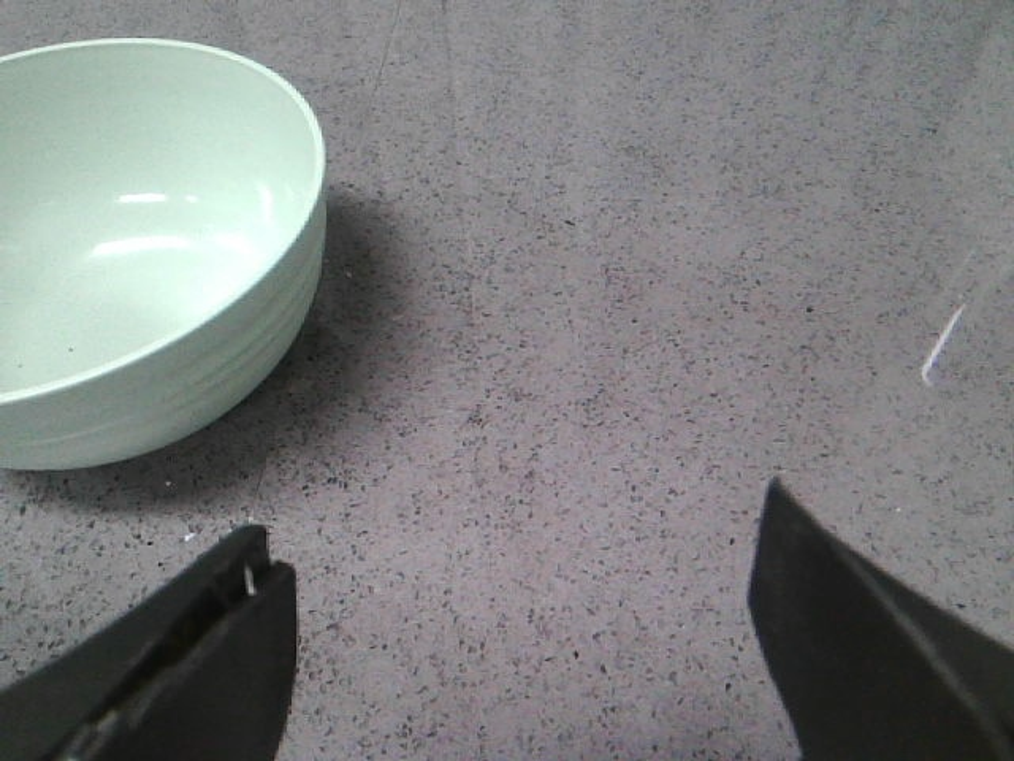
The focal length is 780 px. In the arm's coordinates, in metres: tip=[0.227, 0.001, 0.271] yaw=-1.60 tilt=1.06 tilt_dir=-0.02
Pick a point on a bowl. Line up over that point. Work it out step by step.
Bowl: at (163, 213)
Going straight down, the gripper lands: below the picture
Gap right in the picture ≈ -0.168 m
Gap up in the picture ≈ 0.246 m
Picture right, in the arm's axes = (cos(yaw), sin(yaw)) = (cos(-1.60), sin(-1.60)) = (-0.029, -1.000)
Picture up, in the arm's axes = (-sin(yaw), cos(yaw)) = (1.000, -0.029)
Move = gap right × picture right + gap up × picture up = -0.168 × (-0.029, -1.000) + 0.246 × (1.000, -0.029) = (0.251, 0.161) m
Goal = tip + move = (0.227, 0.001) + (0.251, 0.161) = (0.478, 0.162) m
Length of the move = √(0.251² + 0.161²) = 0.298 m
Lined up before the move (within 0.02 m)? 0.298 ≥ 0.02, so no
